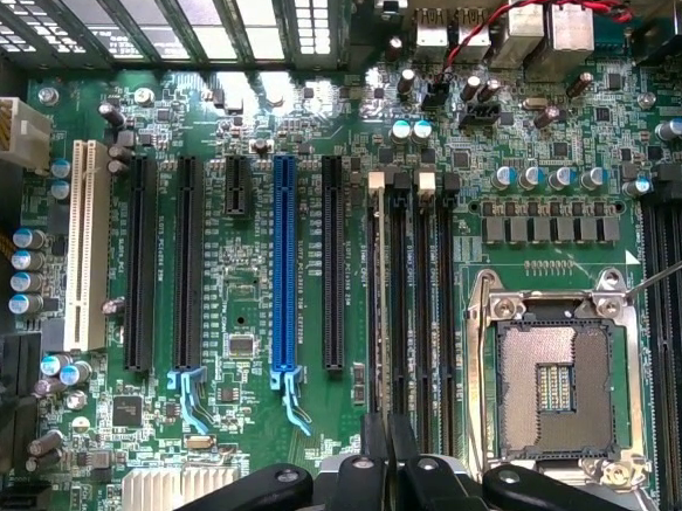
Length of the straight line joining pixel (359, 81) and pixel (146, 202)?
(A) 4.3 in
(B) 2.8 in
A
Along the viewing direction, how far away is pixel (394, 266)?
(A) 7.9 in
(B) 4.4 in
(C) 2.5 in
A
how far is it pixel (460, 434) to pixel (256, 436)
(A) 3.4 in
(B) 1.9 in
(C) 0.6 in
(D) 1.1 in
A
